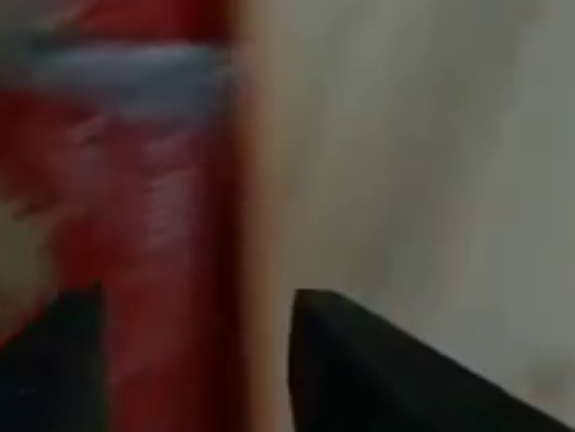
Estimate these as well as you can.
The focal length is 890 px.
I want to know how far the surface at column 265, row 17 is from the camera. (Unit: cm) 24.3 centimeters.
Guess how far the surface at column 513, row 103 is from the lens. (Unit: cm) 25.2 centimeters.
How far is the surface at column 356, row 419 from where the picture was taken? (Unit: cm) 8.7 centimeters.
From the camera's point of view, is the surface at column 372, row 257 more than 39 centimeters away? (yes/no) No.
